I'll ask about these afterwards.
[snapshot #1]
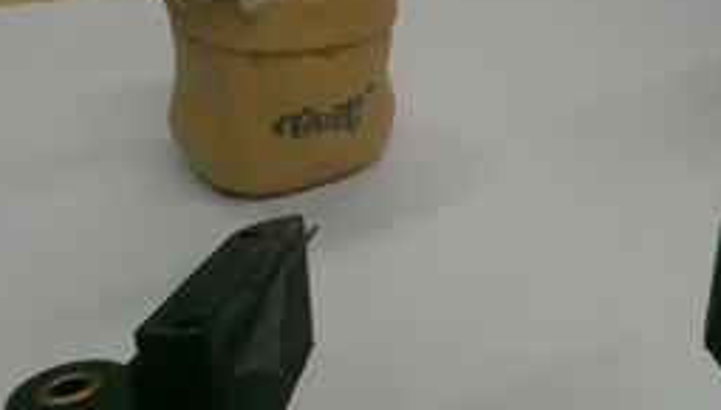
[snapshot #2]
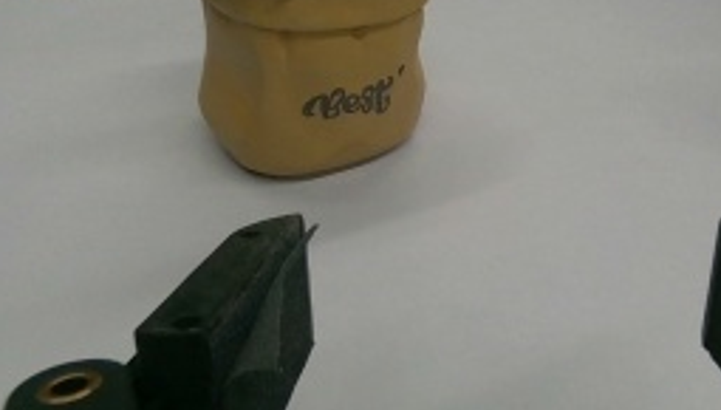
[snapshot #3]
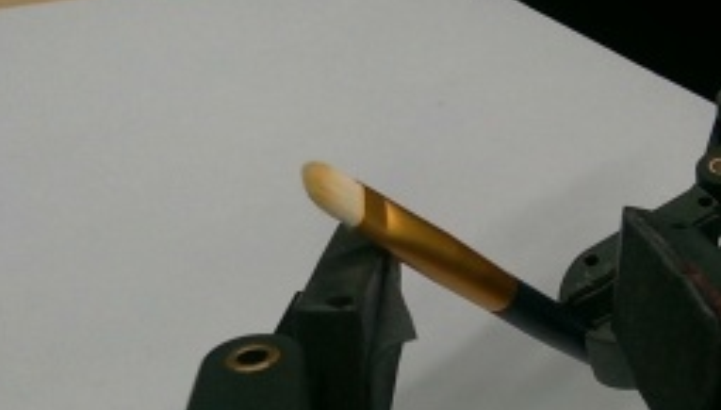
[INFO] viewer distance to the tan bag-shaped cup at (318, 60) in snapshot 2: 205 millimetres
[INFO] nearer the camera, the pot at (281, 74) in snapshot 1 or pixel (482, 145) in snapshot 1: The pot at (281, 74) in snapshot 1
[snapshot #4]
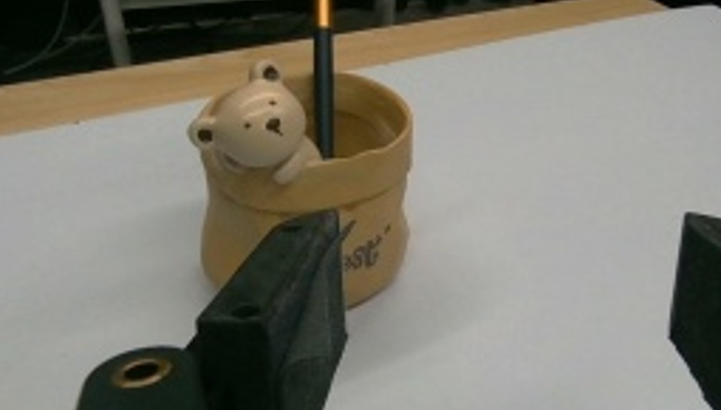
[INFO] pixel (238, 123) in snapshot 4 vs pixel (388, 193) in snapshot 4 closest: Pixel (238, 123) in snapshot 4
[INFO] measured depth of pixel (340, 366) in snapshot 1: 184 millimetres
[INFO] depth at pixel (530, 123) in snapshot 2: 270 millimetres
